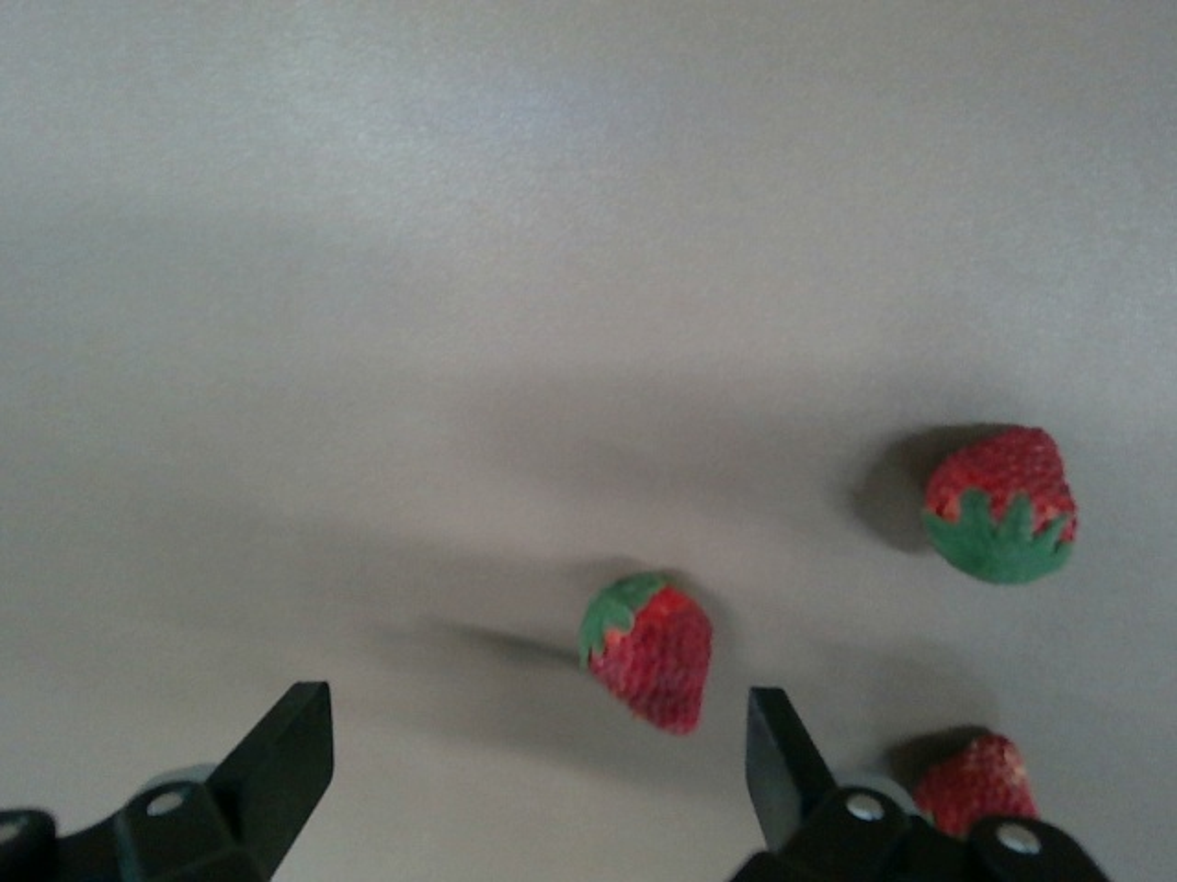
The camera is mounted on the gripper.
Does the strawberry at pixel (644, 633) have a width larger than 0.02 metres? Yes
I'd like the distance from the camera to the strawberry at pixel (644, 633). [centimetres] Somewhere near 16.5 centimetres.
